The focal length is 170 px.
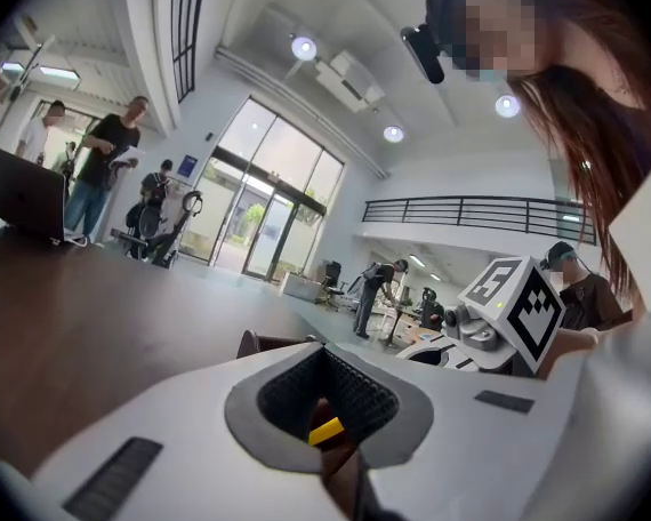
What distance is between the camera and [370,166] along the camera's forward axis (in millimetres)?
5185

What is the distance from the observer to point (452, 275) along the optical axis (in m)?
5.867

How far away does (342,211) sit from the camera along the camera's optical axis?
5187 millimetres

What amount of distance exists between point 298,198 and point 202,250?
9.128 feet

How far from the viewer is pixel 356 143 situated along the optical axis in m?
4.629

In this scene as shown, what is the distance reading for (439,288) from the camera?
6.420 m

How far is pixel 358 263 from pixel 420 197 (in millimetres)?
2881

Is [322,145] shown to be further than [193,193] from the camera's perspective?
Yes

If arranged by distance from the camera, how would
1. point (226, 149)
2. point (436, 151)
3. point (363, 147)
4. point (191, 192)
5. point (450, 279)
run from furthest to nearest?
point (450, 279)
point (363, 147)
point (436, 151)
point (226, 149)
point (191, 192)

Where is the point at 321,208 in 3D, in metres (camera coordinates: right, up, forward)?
(-0.114, 1.525, 4.913)

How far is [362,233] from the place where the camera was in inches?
213.97

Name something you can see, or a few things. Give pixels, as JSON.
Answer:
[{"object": "tall glass doors", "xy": [264, 226]}]

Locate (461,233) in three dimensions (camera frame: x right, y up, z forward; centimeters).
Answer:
(295.9, 57.9, 316.6)

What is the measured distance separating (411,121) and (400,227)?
3.222 m

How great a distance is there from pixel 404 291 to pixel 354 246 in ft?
10.613

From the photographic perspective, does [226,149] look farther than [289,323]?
Yes

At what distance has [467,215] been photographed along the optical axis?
3.199 metres

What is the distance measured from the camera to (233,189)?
3.640 m
